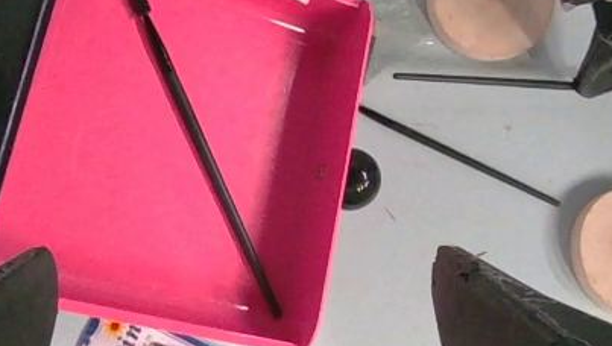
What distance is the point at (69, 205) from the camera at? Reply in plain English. In this image, the depth of the point at (69, 205) is roughly 28.0 centimetres.
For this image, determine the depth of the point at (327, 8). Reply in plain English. Along the camera's viewing axis, the point at (327, 8) is 32.4 centimetres out.
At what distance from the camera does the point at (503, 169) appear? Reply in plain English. As far as I can tell, the point at (503, 169) is 45.6 centimetres from the camera.
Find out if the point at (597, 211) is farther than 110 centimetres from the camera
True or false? False.
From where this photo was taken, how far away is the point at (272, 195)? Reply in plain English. From the lens, the point at (272, 195) is about 31.9 centimetres away.
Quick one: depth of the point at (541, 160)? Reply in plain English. The distance between the lens and the point at (541, 160) is 46.1 centimetres.
